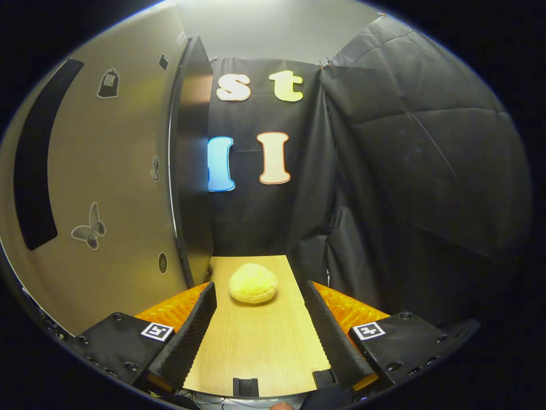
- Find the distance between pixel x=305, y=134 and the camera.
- 83.5 centimetres
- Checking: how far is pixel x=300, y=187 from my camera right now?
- 88.0 centimetres
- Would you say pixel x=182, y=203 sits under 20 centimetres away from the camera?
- no
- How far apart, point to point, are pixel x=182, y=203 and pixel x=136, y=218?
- 14.7 centimetres
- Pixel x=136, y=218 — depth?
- 20.0 centimetres
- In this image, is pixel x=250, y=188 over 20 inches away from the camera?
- yes
